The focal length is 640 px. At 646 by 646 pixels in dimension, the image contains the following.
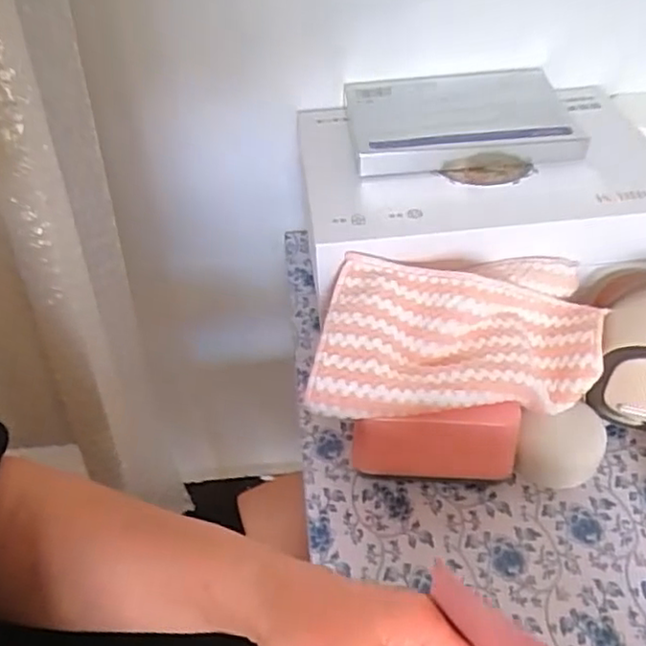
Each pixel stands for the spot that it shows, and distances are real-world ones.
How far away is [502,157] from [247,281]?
35.1 centimetres

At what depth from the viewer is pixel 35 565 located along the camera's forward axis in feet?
1.014

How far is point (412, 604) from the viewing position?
0.283 metres

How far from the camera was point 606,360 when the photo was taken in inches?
17.72

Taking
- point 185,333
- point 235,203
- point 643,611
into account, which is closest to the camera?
point 643,611

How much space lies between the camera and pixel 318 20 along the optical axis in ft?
1.909

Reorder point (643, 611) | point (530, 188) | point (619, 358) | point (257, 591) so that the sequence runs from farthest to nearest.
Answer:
point (530, 188)
point (619, 358)
point (643, 611)
point (257, 591)

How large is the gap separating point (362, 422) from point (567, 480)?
0.530 ft

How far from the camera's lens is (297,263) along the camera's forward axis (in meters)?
0.660

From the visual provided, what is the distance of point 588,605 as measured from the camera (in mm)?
408

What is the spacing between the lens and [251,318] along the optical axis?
808 mm

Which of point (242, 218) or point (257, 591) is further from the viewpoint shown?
point (242, 218)

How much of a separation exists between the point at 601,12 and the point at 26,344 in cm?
51.7

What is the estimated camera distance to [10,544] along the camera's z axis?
12.20 inches

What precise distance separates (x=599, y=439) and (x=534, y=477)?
0.175ft

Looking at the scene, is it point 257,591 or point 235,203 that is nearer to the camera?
point 257,591

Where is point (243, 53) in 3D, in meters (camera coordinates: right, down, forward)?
(-0.076, -0.259, 0.613)

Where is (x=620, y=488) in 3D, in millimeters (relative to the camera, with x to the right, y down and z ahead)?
(216, 120, 465)

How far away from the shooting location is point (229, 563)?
289mm

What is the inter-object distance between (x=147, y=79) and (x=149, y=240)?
0.682ft

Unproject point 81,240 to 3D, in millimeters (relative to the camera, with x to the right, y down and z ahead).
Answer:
(-161, -55, 427)

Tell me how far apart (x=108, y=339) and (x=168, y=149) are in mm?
259
